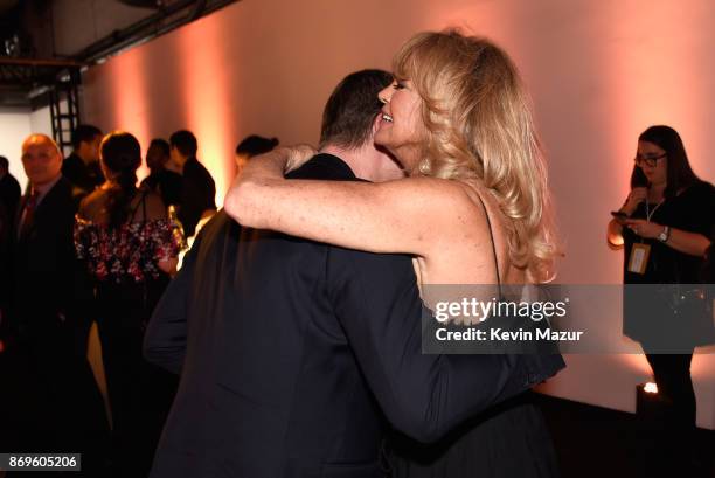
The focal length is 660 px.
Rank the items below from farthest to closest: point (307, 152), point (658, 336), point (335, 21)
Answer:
point (335, 21), point (658, 336), point (307, 152)

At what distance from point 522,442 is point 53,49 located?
14.0 meters

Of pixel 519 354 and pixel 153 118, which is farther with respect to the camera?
pixel 153 118

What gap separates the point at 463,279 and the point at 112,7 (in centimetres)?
1095

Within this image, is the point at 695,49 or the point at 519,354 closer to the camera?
the point at 519,354

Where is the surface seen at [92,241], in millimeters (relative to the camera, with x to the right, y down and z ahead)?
(-1328, 12, 3318)

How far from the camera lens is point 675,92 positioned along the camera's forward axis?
3.46m

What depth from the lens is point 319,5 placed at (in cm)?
593

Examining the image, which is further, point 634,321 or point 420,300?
point 634,321

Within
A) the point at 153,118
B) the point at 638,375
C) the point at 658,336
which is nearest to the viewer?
the point at 658,336

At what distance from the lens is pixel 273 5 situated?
645cm

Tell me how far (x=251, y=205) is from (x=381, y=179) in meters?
0.47

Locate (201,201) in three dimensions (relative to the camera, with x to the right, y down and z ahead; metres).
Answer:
(-1.15, -0.28, 4.88)

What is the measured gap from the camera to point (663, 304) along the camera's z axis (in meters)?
3.15

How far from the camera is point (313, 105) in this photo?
6.07m

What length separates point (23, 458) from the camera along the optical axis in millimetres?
3611

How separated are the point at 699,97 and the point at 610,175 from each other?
64cm

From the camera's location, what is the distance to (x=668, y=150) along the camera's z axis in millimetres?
3146

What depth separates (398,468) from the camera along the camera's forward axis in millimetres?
1451

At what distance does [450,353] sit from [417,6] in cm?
429

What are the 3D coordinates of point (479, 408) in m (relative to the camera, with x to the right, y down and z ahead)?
(0.20, 0.28, 1.09)

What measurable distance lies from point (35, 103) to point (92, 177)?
10480 millimetres

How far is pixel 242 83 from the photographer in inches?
276
